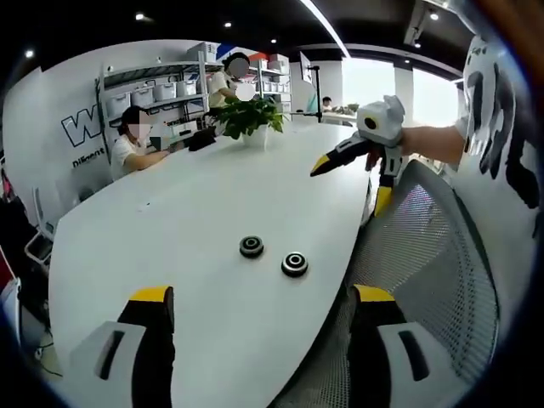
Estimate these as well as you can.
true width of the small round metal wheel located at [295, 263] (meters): 0.043
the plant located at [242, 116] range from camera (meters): 0.811
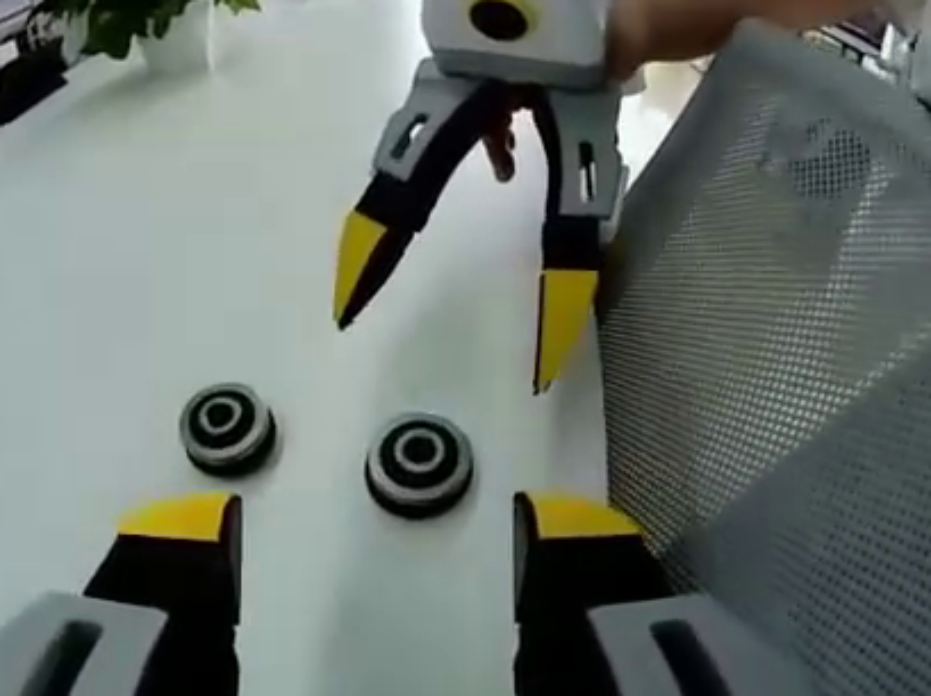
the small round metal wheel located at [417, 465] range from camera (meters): 0.176
